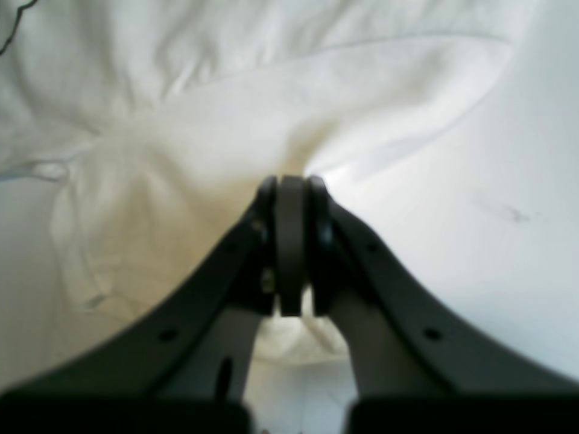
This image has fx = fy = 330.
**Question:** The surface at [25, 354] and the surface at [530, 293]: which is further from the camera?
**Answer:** The surface at [25, 354], by depth.

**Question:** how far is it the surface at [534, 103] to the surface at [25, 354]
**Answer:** My estimate is 25.8 centimeters.

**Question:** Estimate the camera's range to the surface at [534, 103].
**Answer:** About 10.5 centimeters from the camera.

